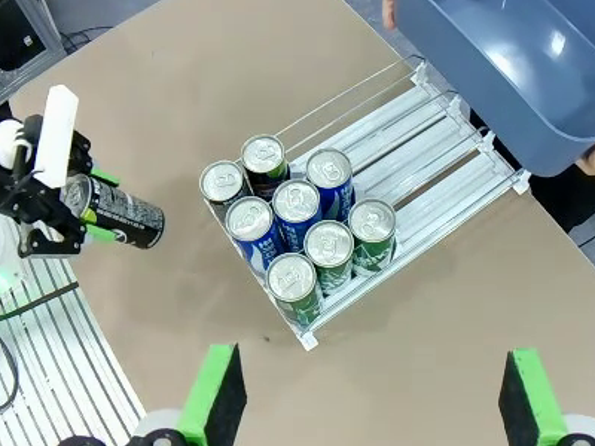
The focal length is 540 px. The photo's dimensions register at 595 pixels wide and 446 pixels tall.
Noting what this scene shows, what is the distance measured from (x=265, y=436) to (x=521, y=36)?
0.565 metres

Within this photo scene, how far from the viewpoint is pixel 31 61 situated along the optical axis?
182.6 cm

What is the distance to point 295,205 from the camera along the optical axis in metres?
0.575

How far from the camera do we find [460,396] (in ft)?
2.009

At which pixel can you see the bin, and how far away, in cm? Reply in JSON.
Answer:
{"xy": [527, 40], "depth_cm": 54.8}

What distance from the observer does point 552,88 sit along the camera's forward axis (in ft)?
1.711

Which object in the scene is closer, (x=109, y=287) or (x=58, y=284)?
(x=109, y=287)

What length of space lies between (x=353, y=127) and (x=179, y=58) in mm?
325

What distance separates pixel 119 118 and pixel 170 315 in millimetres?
338

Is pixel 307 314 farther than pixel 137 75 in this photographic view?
No

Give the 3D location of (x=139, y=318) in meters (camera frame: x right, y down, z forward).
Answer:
(-0.215, 0.128, 0.695)

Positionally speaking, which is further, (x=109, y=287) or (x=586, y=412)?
(x=109, y=287)

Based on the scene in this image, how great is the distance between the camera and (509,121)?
0.470 m

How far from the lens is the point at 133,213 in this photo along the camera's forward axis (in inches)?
21.34

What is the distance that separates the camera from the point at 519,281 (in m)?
0.657

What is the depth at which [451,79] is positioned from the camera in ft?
1.725

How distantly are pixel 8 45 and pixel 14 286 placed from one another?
1.354 m

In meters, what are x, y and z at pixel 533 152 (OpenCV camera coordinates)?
(0.219, -0.066, 0.463)
